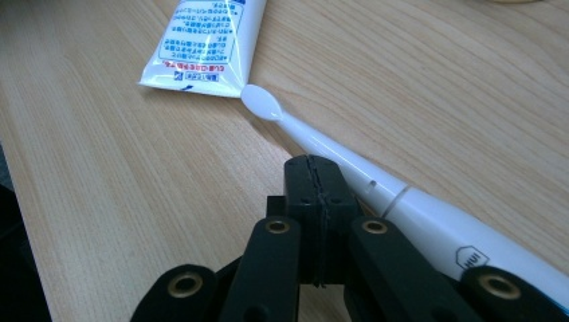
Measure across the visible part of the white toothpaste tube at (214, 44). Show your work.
Actual size ≈ 4.9 cm
Edge pixels: (164, 33), (252, 53)
Size in pixels = √((252 − 164)² + (53 − 33)²) = 90 px
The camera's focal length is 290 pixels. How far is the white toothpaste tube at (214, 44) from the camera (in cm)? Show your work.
Depth = focal length × actual size / size in pixels = 290 × 4.9 / 90 = 15.8 cm
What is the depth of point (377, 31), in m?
0.153
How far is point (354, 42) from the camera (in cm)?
15.2
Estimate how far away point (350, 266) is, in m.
0.074
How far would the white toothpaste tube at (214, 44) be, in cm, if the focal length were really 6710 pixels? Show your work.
Depth = focal length × actual size / size in pixels = 6710 × 4.9 / 90 = 365.3 cm
